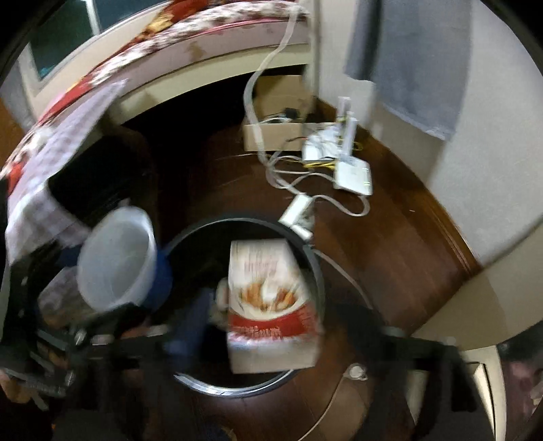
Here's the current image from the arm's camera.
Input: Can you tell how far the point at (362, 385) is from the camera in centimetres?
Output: 33 cm
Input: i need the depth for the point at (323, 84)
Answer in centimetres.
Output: 70 cm
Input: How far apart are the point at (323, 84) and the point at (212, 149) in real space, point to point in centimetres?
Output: 54 cm
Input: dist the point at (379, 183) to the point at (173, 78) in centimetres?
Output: 76 cm
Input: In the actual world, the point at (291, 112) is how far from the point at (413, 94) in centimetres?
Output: 59 cm
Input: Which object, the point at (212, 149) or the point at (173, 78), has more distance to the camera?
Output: the point at (212, 149)
